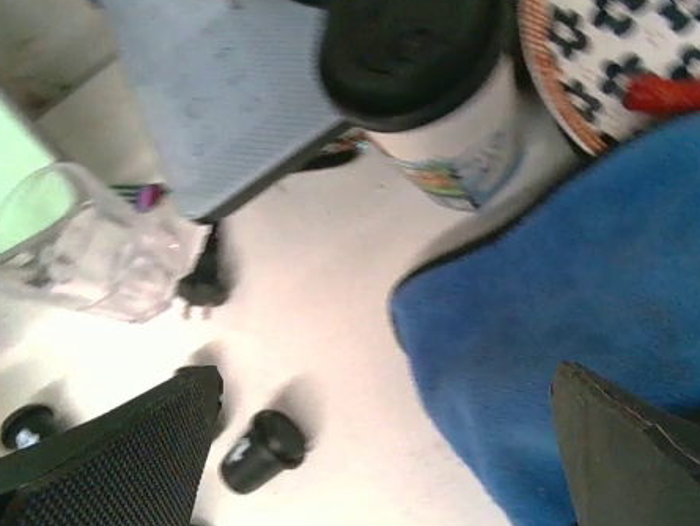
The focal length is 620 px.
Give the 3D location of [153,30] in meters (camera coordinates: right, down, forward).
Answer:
(-0.135, -0.159, 0.445)

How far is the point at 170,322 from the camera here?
1.350 ft

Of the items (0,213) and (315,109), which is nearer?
(315,109)

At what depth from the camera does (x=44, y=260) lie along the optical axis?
1.384 ft

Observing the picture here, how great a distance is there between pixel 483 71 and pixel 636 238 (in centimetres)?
9.2

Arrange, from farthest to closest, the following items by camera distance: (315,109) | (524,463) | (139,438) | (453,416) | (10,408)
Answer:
(10,408) > (315,109) > (453,416) > (524,463) > (139,438)

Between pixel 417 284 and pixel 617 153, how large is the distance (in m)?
0.11

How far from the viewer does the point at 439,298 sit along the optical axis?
29.6 cm

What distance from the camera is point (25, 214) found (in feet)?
1.32

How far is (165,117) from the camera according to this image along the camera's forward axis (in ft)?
1.34

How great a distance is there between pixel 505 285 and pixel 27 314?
363 mm

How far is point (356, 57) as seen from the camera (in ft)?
0.85

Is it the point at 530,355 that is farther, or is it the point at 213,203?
the point at 213,203

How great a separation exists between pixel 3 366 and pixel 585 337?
41.3 centimetres

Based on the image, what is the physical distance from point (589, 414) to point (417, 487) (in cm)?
20.6

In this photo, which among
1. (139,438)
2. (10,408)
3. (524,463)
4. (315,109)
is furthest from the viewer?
(10,408)

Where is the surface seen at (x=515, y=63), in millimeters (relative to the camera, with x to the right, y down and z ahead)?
(87, -104, 327)

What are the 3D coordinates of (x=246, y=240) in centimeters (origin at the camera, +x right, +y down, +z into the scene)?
(-6.7, -1.4, 40.8)

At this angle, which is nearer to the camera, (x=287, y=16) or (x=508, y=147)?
(x=508, y=147)

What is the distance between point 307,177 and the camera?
0.41 m

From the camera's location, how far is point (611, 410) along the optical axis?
0.11 metres

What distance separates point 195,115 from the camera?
0.40 metres

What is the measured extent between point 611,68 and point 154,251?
0.980ft
